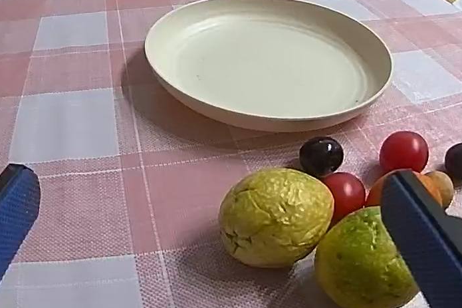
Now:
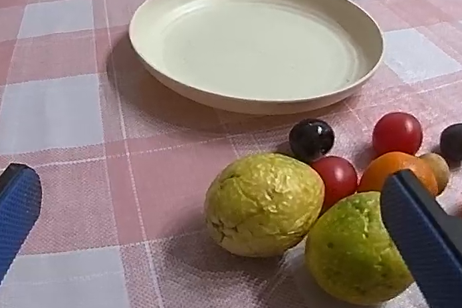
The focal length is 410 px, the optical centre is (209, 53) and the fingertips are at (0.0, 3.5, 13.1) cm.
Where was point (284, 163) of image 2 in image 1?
[296, 178]
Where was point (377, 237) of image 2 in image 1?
[384, 248]
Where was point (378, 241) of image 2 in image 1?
[385, 253]
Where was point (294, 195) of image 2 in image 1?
[306, 208]
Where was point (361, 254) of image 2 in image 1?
[369, 265]
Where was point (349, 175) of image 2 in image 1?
[358, 191]
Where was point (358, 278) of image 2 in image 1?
[366, 288]
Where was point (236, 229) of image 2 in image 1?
[250, 240]
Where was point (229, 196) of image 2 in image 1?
[243, 208]
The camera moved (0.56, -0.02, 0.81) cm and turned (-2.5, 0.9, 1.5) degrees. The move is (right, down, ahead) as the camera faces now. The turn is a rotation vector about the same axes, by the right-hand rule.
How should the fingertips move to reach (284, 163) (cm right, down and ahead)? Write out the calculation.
Same point in image 1: (296, 178)
Lens distortion: small
Without the rotation = (296, 178) rotated by (2.5, -0.9, -1.5) degrees = (291, 156)
Disparity in x = 291 − 284 = 7 px, too small to triangulate
Depth by eye ≈ 17.2 cm
Right of the camera ≈ 3.3 cm
Down from the camera ≈ 4.8 cm
Offset = (right, down, depth) − fingertips = (3.3, 4.8, 17.2) − (0.0, 3.5, 13.1) = (3.3, 1.3, 4.1) cm
Would the fingertips close on that exact spot? no
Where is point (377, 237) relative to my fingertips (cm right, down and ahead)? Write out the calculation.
Same point in image 1: (384, 248)
Lens distortion: too large to triangulate
Depth by eye ≈ 13.5 cm
Right of the camera ≈ 6.4 cm
Down from the camera ≈ 7.0 cm
Offset = (right, down, depth) − fingertips = (6.4, 7.0, 13.5) − (0.0, 3.5, 13.1) = (6.4, 3.5, 0.4) cm
Would the fingertips close on that exact spot? no
